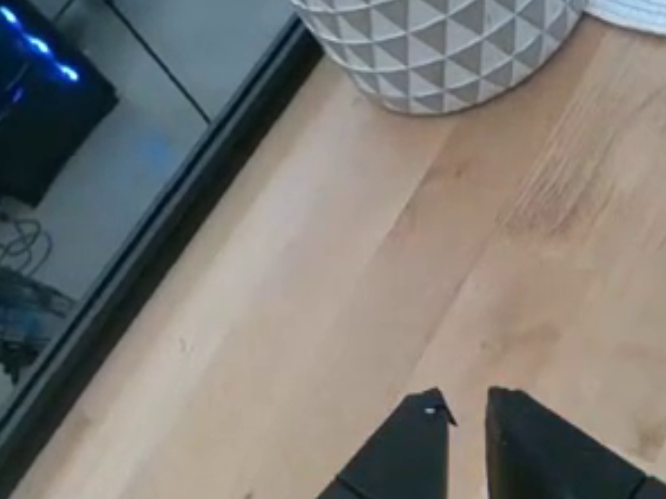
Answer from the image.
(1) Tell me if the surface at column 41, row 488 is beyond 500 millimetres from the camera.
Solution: nope
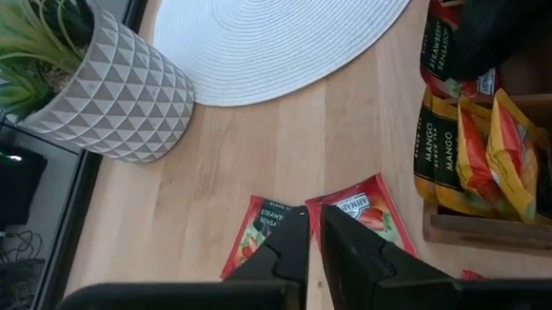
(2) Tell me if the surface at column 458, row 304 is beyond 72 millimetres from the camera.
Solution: nope
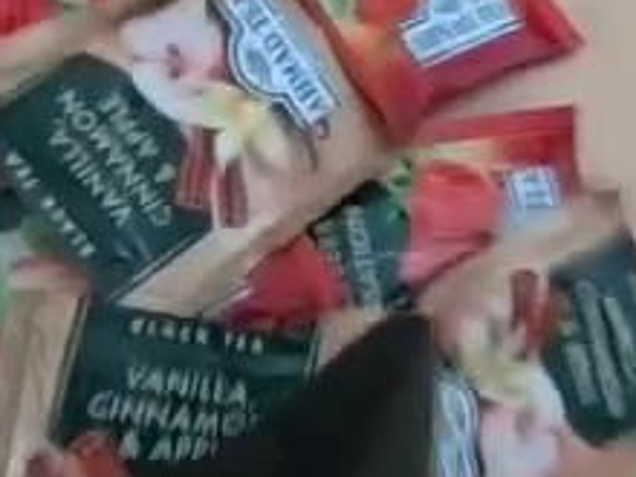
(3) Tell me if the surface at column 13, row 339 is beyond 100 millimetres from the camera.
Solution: yep
